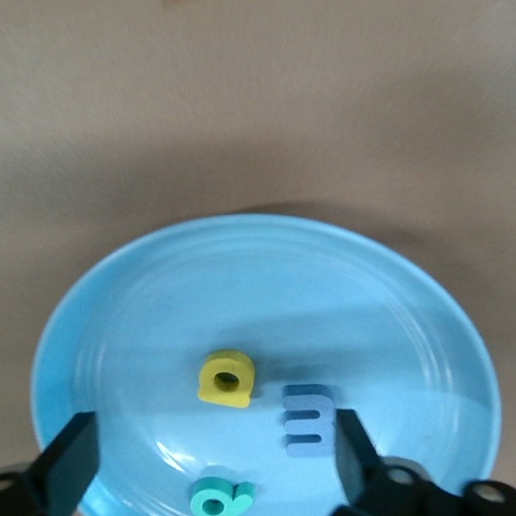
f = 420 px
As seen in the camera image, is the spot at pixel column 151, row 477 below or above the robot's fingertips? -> In the camera image, the spot at pixel column 151, row 477 is below the robot's fingertips.
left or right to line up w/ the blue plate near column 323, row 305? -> Easy: right.
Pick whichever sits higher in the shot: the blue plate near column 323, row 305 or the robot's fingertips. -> In the shot, the blue plate near column 323, row 305 appears higher than the robot's fingertips.
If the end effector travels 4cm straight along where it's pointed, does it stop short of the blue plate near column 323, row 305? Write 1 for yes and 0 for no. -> 0
